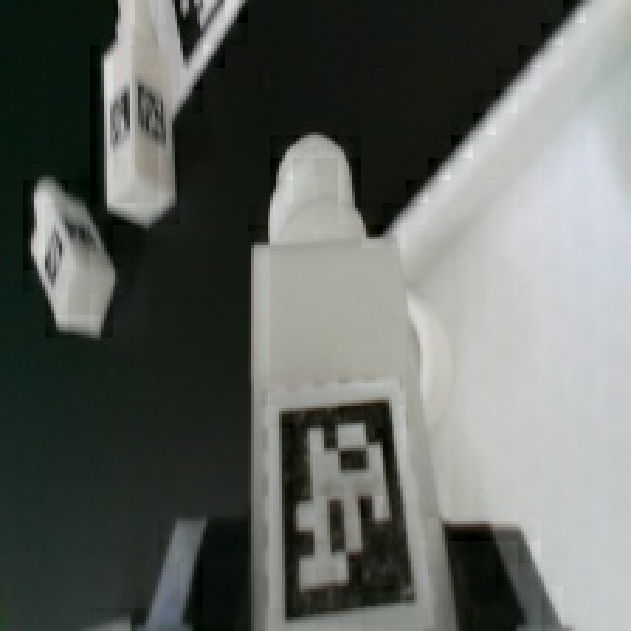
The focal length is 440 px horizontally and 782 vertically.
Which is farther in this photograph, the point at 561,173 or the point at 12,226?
the point at 12,226

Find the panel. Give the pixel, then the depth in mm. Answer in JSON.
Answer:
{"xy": [536, 226], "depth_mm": 171}

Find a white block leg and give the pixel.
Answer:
(333,325)

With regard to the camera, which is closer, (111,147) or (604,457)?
(604,457)

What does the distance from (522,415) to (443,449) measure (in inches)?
1.22

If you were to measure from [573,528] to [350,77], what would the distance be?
14.8 cm

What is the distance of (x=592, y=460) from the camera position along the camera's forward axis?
154 millimetres

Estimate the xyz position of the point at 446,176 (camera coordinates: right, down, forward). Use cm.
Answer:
(4.6, -2.7, 16.1)

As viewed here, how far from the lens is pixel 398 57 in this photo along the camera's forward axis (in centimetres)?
21.1

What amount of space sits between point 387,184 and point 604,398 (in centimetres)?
10.0

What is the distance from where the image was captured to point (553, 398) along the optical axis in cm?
16.3

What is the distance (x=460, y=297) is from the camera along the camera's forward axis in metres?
0.18

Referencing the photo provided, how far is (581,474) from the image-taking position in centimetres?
15.6

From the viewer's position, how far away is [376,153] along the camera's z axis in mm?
213

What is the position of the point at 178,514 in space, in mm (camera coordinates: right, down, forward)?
(-85, 69, 270)

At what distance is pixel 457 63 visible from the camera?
0.20 meters

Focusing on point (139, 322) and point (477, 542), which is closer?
point (477, 542)

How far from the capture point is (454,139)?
0.19 metres

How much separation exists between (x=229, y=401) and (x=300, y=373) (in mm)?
183
